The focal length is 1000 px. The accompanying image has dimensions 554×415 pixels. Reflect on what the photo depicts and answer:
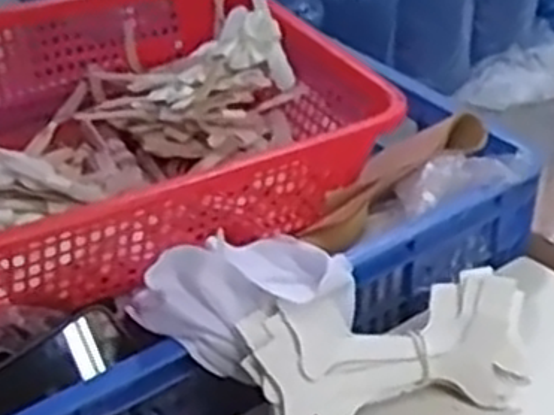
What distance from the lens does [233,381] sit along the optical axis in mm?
675

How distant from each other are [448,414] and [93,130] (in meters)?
0.442

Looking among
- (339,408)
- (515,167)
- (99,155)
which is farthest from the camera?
(99,155)

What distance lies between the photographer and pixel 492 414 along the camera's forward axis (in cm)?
66.9

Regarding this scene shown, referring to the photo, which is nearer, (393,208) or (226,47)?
(393,208)

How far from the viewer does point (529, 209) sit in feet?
2.743

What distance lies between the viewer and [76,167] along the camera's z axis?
2.875ft

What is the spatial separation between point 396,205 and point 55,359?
0.993 ft

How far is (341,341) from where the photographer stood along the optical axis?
0.657 m

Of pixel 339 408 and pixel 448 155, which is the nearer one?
pixel 339 408

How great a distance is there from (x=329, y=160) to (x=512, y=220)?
16.2 centimetres

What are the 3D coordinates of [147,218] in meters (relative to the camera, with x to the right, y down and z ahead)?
(-0.093, 0.008, 0.718)

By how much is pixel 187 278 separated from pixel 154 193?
8.0 centimetres

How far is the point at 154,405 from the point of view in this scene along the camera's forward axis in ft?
2.274

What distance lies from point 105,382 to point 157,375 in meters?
0.034

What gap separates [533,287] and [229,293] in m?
0.269

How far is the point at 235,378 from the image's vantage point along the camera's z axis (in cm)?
67.2

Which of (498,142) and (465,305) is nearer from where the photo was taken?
(465,305)

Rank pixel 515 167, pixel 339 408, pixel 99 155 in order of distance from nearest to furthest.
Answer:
pixel 339 408
pixel 515 167
pixel 99 155

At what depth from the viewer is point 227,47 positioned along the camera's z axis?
2.962ft

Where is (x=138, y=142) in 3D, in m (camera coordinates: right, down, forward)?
(-0.122, -0.057, 0.888)

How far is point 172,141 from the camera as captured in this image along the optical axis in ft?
2.920

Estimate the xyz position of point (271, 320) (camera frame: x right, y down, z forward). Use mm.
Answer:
(-4, 74, 653)
